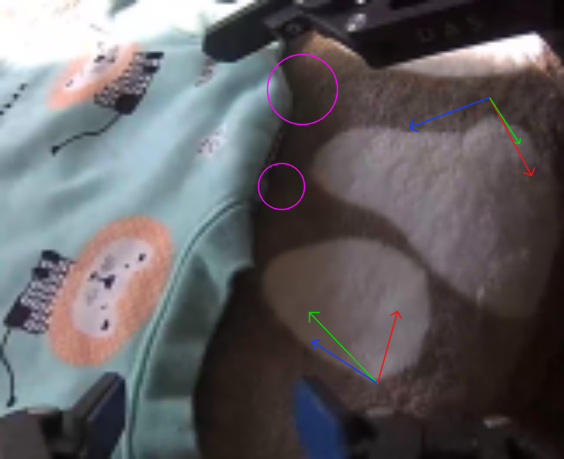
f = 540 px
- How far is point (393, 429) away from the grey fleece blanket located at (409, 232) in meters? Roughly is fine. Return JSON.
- {"answer_m": 0.14}
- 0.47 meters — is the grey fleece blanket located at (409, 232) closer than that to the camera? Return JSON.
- {"answer": true}
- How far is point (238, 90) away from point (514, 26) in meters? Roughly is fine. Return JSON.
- {"answer_m": 0.15}
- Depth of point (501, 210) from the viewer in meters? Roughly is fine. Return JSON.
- {"answer_m": 0.22}
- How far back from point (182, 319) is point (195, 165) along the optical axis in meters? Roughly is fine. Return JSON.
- {"answer_m": 0.03}
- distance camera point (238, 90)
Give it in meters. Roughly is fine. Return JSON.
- {"answer_m": 0.25}
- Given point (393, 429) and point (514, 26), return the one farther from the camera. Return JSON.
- {"answer": "point (514, 26)"}
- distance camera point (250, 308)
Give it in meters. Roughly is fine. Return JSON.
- {"answer_m": 0.21}
